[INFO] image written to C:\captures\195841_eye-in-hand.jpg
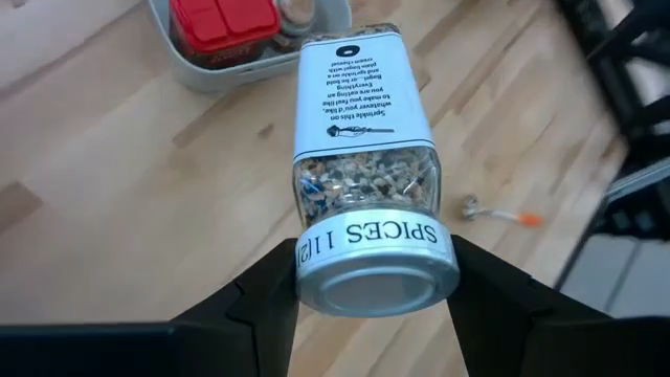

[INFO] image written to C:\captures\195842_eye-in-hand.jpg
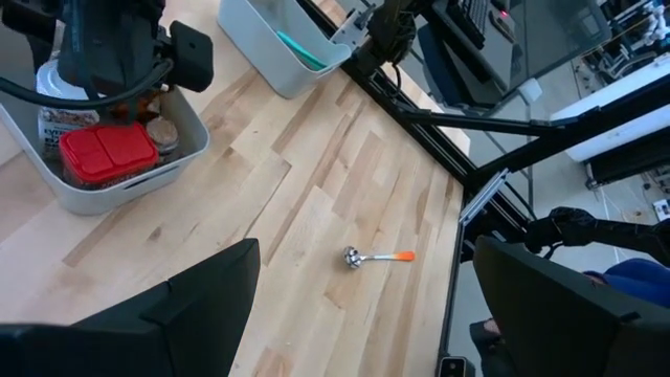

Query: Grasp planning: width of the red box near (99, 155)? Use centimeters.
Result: 4.9
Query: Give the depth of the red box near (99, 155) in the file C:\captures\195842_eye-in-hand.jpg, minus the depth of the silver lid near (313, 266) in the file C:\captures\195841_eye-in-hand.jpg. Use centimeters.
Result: 20.5
